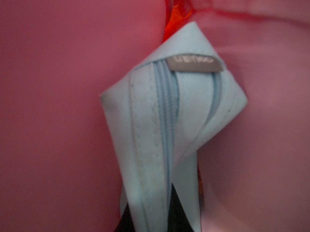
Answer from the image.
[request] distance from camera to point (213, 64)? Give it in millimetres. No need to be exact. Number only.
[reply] 63
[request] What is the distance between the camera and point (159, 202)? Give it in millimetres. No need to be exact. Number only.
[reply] 67
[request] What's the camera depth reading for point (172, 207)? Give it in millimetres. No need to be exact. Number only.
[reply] 67
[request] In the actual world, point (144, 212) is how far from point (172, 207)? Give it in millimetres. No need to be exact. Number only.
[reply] 15
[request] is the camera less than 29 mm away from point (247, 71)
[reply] No.
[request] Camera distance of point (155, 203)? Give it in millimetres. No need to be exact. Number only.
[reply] 66
